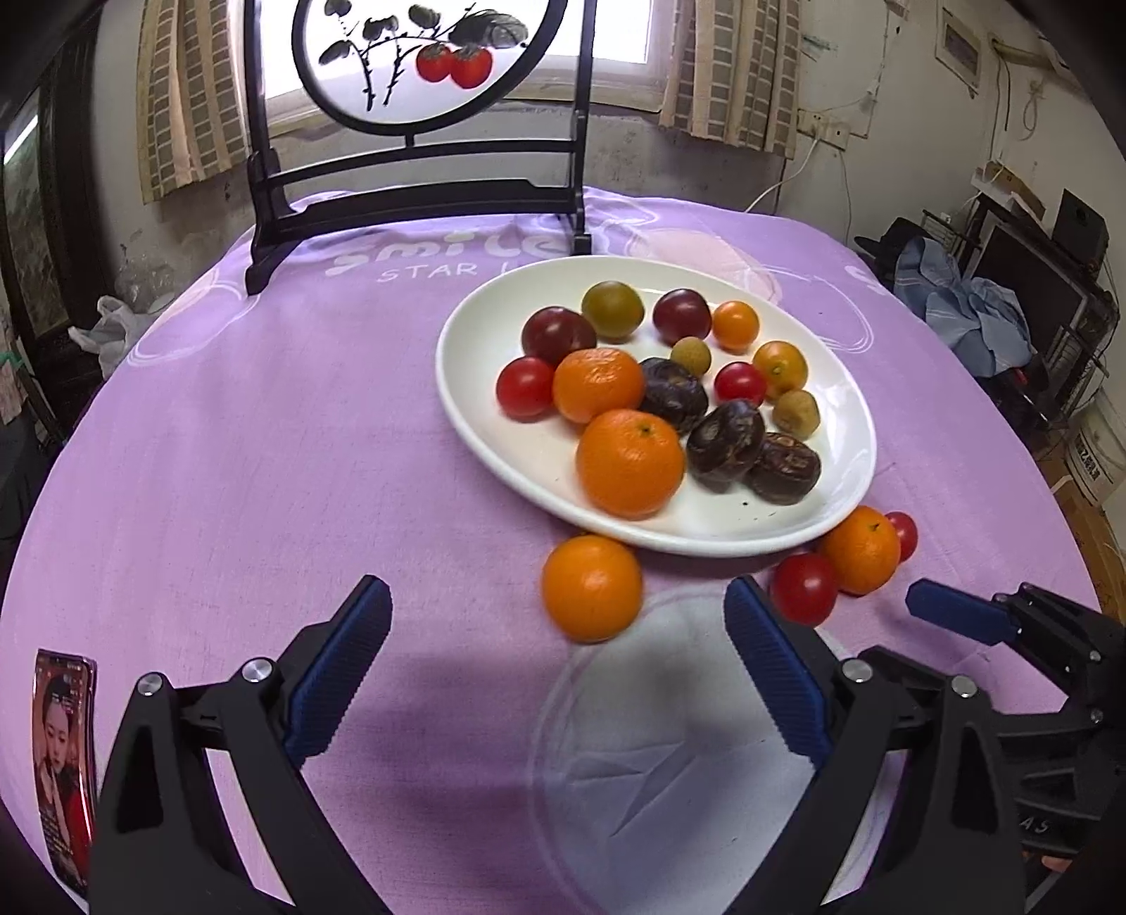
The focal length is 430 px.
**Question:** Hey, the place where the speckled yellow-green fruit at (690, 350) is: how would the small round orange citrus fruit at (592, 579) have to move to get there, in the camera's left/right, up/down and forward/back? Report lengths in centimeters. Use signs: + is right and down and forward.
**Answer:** [6.5, -10.4, 9.4]

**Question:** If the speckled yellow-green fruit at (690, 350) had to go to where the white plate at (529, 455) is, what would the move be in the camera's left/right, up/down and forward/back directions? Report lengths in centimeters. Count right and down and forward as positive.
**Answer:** [-9.0, 6.1, -3.1]

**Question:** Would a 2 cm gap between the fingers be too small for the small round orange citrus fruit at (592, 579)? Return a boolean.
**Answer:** True

